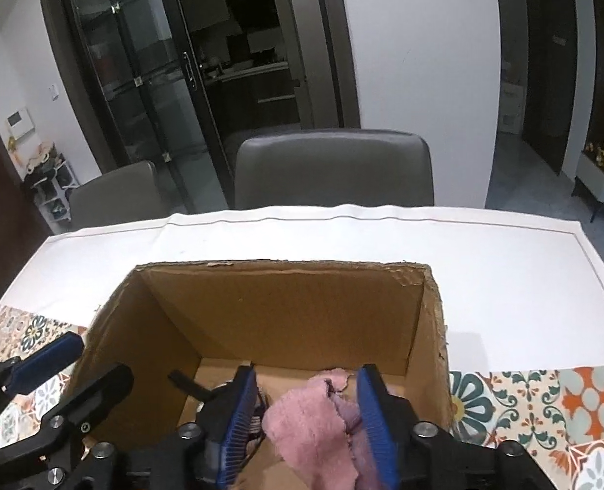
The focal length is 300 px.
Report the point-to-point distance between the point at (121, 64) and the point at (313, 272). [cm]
177.7
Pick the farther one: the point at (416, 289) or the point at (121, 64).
point at (121, 64)
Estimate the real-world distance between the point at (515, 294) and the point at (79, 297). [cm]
72.6
